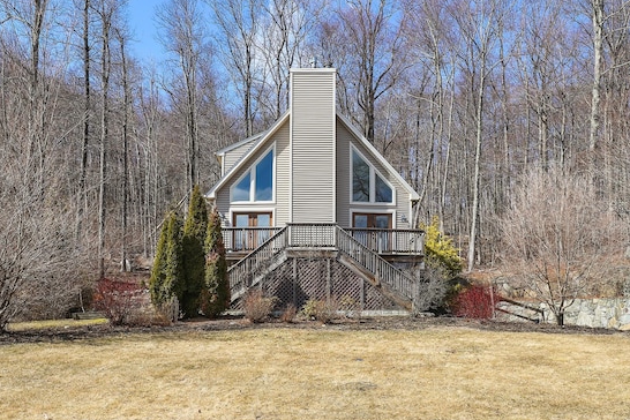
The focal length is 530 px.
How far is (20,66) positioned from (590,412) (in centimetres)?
2077

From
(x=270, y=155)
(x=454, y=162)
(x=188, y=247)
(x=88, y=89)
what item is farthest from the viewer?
(x=454, y=162)

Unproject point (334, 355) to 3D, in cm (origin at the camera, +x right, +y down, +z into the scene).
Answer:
(34, 258, 926)

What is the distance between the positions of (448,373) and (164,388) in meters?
4.17

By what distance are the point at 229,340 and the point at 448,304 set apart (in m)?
9.65

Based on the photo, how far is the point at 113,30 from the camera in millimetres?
27253

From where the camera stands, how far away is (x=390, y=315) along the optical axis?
15369 mm

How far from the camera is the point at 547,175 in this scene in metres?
13.5

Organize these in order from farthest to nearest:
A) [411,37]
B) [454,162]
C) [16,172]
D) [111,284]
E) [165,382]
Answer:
[454,162]
[411,37]
[111,284]
[16,172]
[165,382]

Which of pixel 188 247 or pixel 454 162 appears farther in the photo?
pixel 454 162

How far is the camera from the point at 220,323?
13.1m

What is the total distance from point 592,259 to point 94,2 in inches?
938

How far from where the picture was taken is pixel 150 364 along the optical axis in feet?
27.6

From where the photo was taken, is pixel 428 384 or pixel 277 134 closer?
pixel 428 384

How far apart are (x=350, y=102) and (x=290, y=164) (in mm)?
14379

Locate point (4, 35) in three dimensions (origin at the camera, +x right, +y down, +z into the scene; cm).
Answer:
(-1170, -657, 1984)

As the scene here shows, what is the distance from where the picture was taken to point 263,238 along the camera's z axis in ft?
63.5

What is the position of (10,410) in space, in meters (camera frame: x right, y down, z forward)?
(-3.49, 2.30, 5.98)

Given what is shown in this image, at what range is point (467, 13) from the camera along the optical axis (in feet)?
92.4

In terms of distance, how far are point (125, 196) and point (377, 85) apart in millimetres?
15621

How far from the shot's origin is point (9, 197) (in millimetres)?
10510

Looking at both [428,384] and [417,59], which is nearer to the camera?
[428,384]

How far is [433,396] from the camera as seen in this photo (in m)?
6.74
